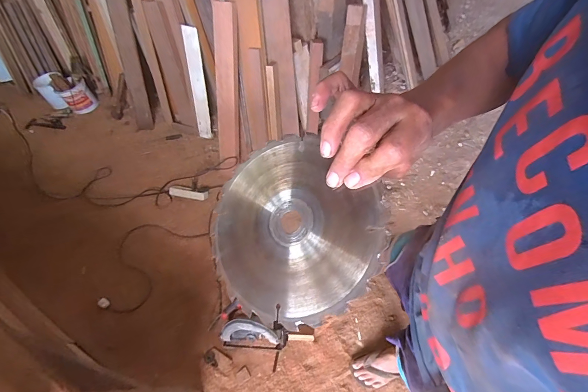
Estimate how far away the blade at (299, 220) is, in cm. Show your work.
Opposite edges: (294, 135), (294, 330)
Real span: about 17.6 cm
Span in the image = 330 - 135 = 195 px
Focal length: about 300 px
Distance from the camera = focal length * real span / span in the image = 300 * 17.6 / 195 = 27.1 cm
